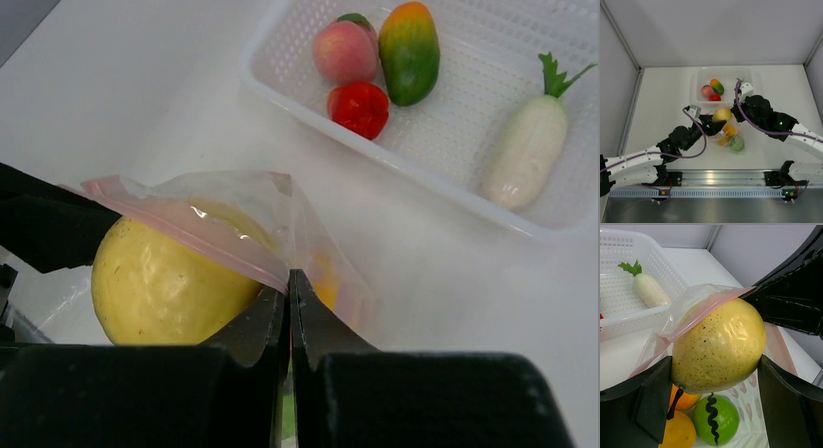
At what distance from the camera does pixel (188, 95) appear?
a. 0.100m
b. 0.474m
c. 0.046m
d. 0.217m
b
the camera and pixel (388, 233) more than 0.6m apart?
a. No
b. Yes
a
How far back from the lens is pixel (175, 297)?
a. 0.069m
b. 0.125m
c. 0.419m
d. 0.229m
b
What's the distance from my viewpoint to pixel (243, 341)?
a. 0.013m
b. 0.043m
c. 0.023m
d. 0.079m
d
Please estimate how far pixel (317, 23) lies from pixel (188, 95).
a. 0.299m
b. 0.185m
b
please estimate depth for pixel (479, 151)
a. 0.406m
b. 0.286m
a
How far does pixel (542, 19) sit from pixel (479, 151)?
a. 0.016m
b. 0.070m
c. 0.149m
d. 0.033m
c
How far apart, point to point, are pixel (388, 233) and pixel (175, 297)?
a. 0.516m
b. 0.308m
b
